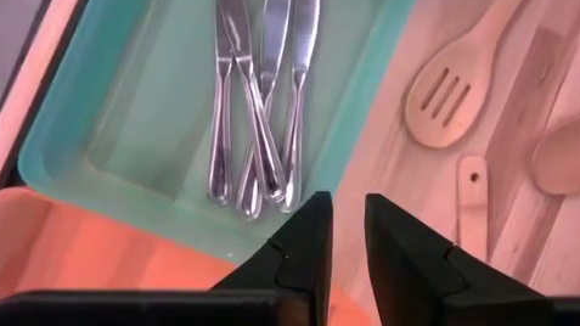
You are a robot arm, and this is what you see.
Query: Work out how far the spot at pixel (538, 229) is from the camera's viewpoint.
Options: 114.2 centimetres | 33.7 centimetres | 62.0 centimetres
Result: 33.7 centimetres
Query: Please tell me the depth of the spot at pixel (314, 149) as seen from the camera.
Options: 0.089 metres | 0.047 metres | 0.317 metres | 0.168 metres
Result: 0.317 metres
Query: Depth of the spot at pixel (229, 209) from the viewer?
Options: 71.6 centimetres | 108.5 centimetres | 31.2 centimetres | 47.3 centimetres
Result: 31.2 centimetres
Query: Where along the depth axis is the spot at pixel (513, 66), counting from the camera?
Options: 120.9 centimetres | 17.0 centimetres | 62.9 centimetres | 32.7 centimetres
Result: 32.7 centimetres
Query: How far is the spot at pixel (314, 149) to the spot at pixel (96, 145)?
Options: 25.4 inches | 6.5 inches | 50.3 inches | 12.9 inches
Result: 6.5 inches
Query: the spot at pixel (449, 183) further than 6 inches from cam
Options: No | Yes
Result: Yes
